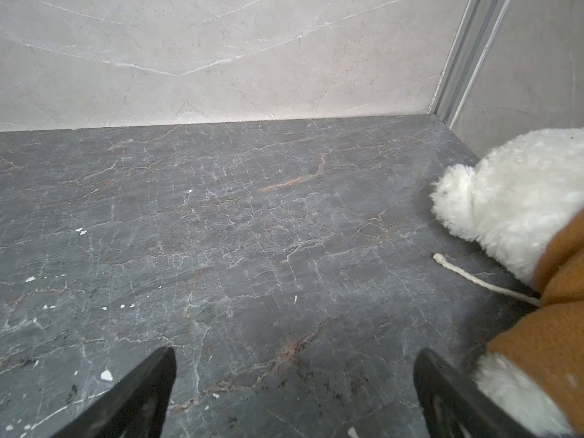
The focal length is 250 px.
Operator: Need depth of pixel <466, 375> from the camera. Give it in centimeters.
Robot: 15.9 cm
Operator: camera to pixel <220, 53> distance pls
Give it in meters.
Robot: 0.367 m
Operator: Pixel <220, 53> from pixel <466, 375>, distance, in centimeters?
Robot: 44.7 cm
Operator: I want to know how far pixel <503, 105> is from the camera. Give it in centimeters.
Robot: 33.5 cm
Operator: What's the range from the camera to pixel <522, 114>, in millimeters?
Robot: 312 mm
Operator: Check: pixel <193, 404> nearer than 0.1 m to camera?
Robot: no
